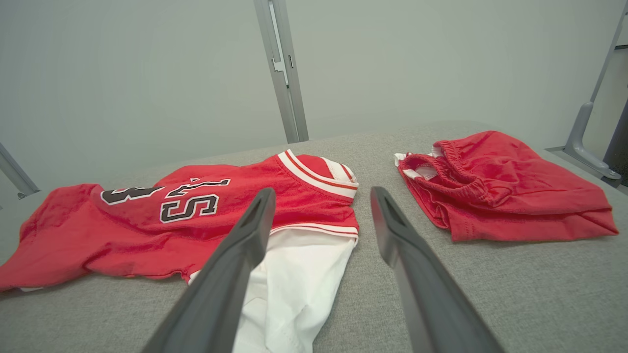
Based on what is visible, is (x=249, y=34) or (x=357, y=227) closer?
(x=357, y=227)

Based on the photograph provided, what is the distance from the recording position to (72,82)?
2.225 ft

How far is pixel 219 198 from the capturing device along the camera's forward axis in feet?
0.868

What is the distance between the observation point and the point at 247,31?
643mm

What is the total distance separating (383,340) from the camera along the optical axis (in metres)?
0.172

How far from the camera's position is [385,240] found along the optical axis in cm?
8.7

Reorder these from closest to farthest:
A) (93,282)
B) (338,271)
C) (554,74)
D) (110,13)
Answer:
(338,271), (93,282), (110,13), (554,74)

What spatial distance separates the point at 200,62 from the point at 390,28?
538 millimetres

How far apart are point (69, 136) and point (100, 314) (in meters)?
0.854

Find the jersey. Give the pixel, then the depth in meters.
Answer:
[147, 231], 0.276 meters

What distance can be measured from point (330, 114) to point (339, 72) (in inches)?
5.09

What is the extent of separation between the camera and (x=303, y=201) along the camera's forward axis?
0.869 feet

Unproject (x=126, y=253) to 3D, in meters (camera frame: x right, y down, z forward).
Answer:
(-0.196, 0.082, 0.249)

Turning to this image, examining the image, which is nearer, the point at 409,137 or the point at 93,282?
the point at 93,282

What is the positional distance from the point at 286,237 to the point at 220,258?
6.78 inches

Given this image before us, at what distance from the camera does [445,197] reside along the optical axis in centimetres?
25.2

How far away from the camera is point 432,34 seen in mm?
664

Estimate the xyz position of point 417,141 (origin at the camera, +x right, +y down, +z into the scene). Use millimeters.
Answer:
(181, -59, 415)
